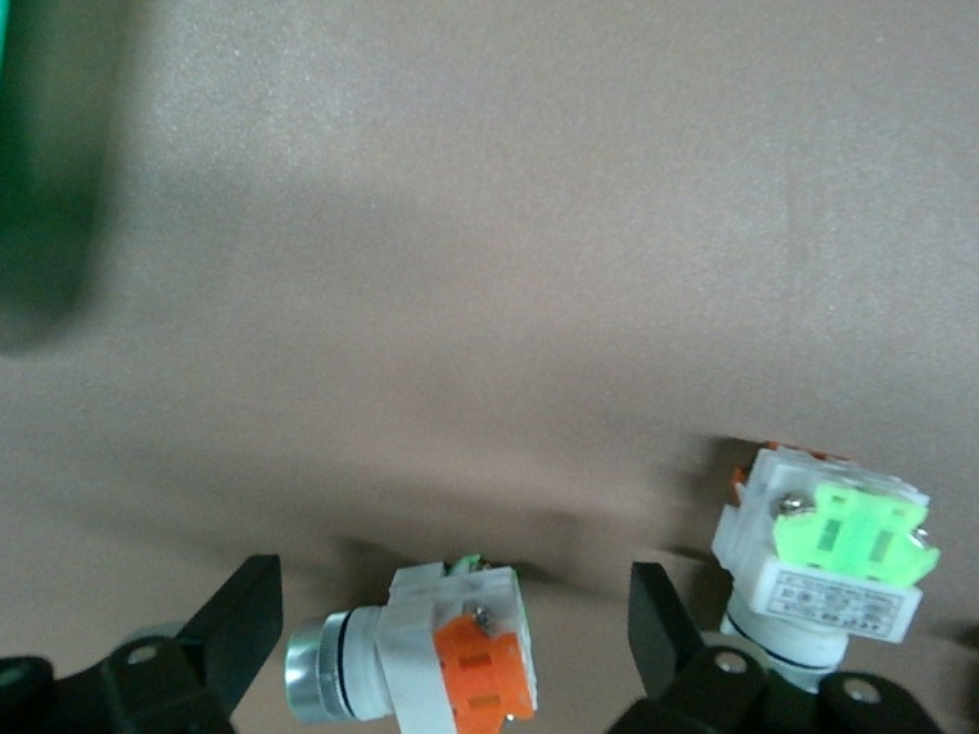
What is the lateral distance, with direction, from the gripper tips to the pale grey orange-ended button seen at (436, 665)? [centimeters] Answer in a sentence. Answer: To be in line with the pale grey orange-ended button seen at (436, 665), the fingertips should slide 0.4 centimeters left.
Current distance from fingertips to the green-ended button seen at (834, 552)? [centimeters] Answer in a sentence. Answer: The Euclidean distance from the gripper fingertips to the green-ended button seen at (834, 552) is 9.5 centimeters.
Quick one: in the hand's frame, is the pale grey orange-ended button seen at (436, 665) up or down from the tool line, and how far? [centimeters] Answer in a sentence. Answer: In the end effector frame, the vertical misalignment between the approach axis and the pale grey orange-ended button seen at (436, 665) is 0.7 centimeters down.
